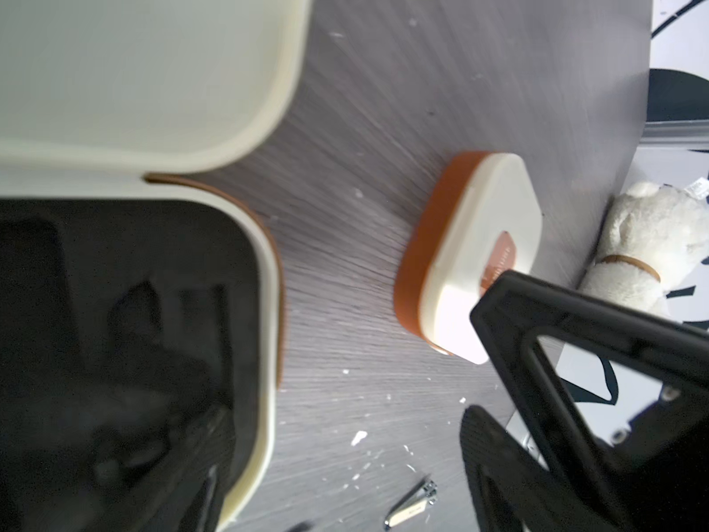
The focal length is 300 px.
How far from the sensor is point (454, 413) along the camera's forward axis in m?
0.28

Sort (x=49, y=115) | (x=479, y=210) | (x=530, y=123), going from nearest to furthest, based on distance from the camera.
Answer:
(x=49, y=115)
(x=479, y=210)
(x=530, y=123)

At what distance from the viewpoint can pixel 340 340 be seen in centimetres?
14.4

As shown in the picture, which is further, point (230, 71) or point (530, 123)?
point (530, 123)

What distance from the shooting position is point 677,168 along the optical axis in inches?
21.98

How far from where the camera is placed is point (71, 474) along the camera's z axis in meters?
0.08

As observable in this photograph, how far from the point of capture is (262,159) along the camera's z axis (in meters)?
0.09

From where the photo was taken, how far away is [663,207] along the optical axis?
45.7cm

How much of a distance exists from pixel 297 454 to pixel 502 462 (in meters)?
0.10

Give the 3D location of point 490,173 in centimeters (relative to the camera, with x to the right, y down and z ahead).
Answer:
(6.8, -4.4, 15.2)

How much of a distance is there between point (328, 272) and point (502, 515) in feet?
0.29

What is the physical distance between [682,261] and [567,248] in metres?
0.22

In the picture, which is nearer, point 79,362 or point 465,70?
point 79,362

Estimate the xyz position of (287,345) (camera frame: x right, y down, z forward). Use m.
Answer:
(-0.028, 0.030, 0.122)

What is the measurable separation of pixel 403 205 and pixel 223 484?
0.13 m

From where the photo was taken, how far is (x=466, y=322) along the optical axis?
171mm

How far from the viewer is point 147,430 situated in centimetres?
9.1
